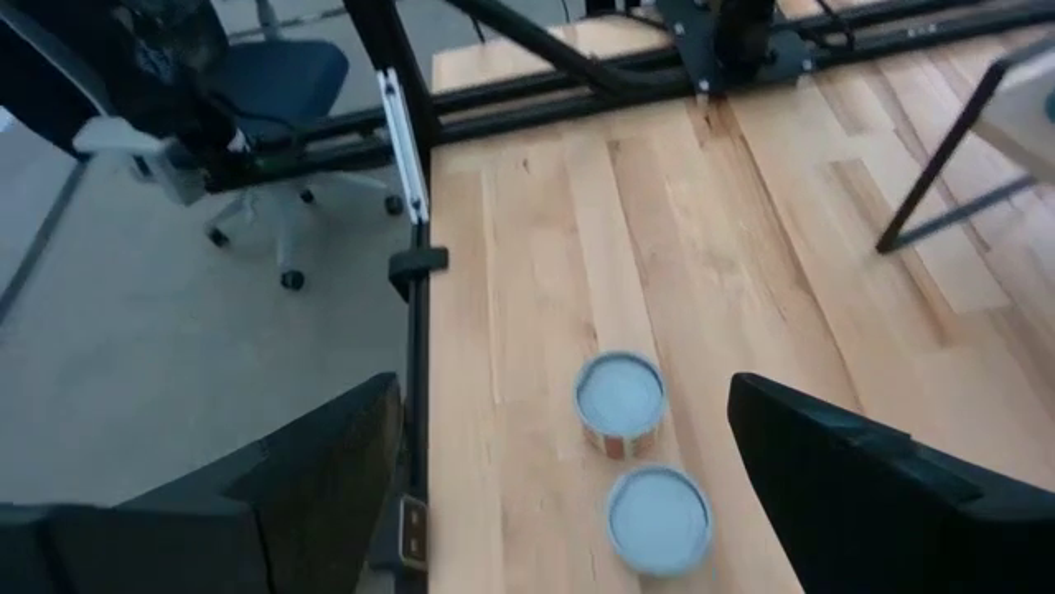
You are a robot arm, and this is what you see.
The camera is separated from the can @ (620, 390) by 37.8 centimetres.
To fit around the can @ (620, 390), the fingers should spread 6.1 centimetres.
